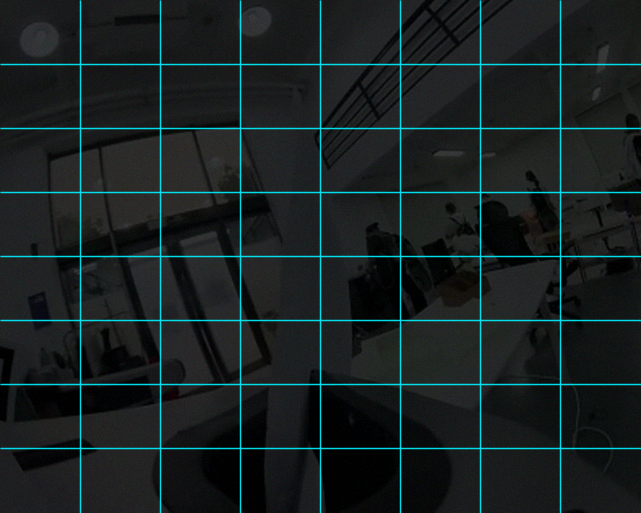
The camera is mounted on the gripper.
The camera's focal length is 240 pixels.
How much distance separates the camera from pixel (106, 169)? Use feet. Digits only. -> 10.1
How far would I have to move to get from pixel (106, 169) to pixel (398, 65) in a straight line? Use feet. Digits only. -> 15.5
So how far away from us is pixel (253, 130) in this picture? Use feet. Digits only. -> 14.0
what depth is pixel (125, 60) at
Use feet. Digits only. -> 9.2
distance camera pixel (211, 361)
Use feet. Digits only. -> 10.8
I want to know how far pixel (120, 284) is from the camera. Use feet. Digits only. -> 9.5
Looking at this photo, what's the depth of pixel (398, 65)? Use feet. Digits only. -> 9.3
